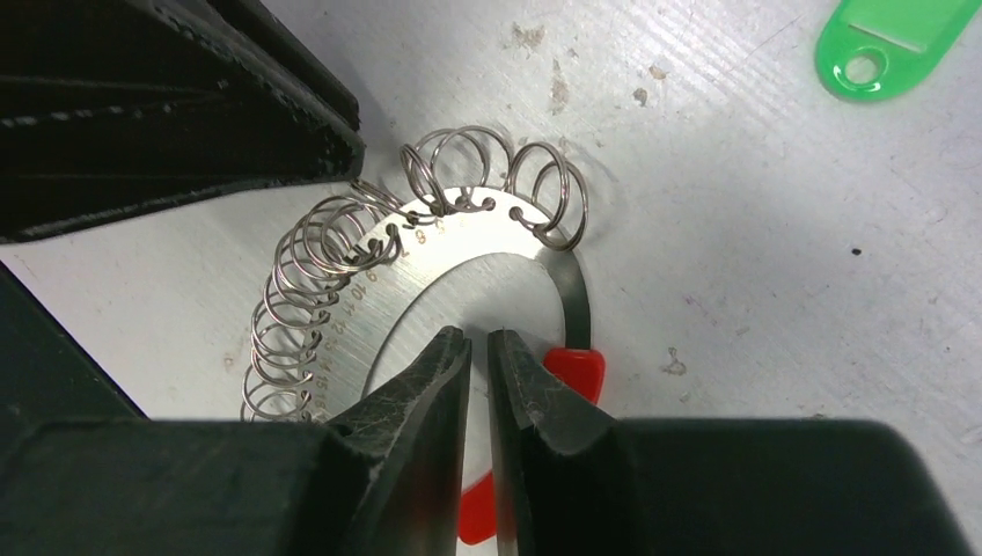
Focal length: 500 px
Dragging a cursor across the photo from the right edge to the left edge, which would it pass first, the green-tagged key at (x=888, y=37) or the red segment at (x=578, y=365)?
the green-tagged key
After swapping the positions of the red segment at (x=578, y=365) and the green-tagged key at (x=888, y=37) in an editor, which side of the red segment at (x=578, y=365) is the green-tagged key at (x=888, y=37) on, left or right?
left
